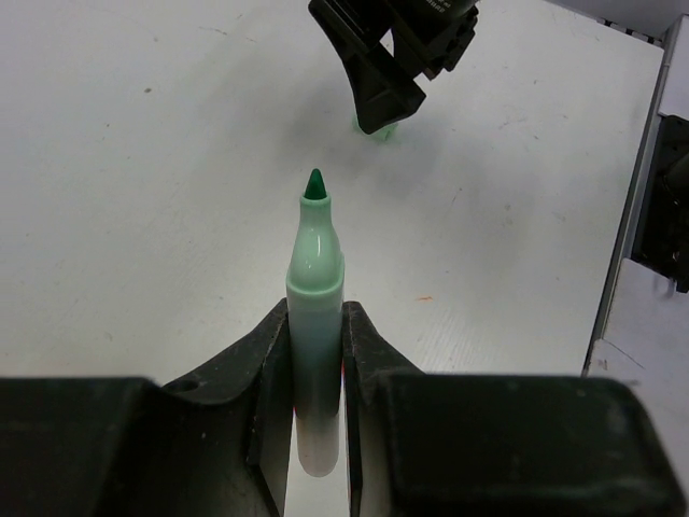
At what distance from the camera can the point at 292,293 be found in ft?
0.339

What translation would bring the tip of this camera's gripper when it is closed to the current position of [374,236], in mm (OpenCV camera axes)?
(39, -40, 232)

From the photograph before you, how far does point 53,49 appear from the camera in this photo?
0.436 metres

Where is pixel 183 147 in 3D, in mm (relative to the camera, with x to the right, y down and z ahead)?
(-146, -110, 402)

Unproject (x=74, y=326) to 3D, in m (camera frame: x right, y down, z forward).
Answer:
(-0.204, 0.050, 0.327)

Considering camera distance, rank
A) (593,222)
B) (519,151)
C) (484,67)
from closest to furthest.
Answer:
(593,222) < (519,151) < (484,67)

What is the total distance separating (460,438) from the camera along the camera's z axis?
3.1 centimetres

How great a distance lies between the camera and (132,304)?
13.30 inches

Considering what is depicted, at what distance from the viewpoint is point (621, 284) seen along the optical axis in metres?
0.380

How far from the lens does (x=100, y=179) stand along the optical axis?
1.247 ft

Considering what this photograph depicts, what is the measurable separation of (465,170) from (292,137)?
175 millimetres

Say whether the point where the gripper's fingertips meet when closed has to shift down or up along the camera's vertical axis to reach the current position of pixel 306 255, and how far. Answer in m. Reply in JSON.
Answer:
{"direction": "up", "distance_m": 0.018}

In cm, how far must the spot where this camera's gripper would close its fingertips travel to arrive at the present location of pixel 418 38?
20.9

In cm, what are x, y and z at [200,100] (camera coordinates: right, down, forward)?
(-13.7, -16.4, 42.6)

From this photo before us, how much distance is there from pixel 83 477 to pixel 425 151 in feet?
1.407

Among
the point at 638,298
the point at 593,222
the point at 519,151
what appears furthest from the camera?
the point at 519,151

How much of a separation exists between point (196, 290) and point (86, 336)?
0.291ft

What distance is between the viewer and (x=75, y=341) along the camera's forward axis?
0.322 meters

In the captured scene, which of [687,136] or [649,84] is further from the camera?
[649,84]

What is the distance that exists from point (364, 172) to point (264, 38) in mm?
206

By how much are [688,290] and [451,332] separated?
22.6 cm

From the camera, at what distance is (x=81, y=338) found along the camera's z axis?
1.061 feet

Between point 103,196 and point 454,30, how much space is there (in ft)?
1.038

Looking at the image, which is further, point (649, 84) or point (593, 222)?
point (649, 84)

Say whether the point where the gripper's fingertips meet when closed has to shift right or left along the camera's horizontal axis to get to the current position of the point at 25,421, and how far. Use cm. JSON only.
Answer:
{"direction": "left", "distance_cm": 1.9}

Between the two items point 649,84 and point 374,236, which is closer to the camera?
point 374,236

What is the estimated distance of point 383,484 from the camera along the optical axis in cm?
2.9
